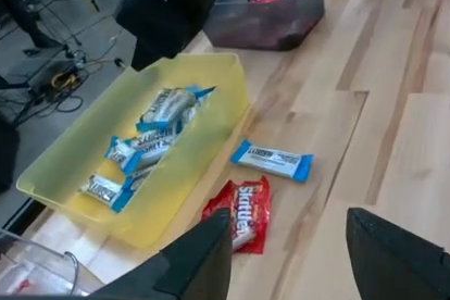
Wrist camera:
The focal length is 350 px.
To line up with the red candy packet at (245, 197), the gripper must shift left.
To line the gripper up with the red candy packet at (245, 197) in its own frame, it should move 25 mm left and 101 mm down.
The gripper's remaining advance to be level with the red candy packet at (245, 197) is 225 mm.
